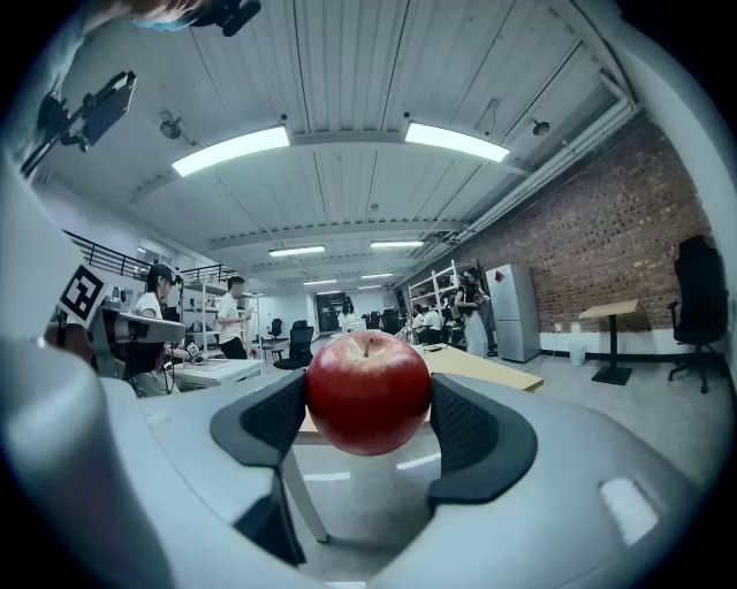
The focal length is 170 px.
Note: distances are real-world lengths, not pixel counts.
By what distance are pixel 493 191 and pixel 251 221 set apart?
4.171 m

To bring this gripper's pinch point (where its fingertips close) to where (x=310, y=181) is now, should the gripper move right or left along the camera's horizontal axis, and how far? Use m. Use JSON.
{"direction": "left", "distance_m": 0.817}

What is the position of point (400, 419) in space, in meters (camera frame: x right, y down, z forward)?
(0.012, 0.060, 0.070)

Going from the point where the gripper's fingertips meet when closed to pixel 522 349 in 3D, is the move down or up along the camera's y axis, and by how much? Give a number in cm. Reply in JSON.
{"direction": "down", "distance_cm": 80.1}

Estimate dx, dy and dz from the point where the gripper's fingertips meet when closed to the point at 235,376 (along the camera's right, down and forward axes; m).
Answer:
(-0.945, 0.549, 0.841)

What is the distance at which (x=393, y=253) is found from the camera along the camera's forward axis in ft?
15.848

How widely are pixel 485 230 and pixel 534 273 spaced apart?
4.451ft

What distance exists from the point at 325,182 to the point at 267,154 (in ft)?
2.956

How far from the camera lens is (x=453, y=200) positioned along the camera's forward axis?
2702 millimetres

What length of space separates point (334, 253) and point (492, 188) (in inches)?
148.51

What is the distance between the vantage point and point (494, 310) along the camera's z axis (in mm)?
2516

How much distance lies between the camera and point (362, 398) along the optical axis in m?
0.068

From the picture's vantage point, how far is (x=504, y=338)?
231.6 cm

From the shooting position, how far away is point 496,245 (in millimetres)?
2884

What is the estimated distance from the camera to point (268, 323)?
475.3 cm

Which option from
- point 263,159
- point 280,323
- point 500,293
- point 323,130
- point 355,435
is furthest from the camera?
point 280,323

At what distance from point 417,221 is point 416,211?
0.387m

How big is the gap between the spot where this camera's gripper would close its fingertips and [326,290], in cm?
525.7

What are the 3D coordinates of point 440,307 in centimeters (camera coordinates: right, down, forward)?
(165.8, 44.4, 414.8)

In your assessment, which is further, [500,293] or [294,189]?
[500,293]

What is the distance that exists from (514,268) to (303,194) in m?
3.246

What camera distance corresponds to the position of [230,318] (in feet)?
5.743

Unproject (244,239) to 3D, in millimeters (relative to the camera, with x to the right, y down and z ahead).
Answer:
(-2464, -958, 2835)

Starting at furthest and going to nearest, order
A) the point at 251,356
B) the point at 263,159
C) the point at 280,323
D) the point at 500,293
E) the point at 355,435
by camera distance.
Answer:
the point at 280,323 > the point at 251,356 > the point at 500,293 > the point at 263,159 > the point at 355,435

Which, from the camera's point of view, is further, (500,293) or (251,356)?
(251,356)

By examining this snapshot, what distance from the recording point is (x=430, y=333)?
129.62 inches

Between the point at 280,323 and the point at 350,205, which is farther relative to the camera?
the point at 280,323
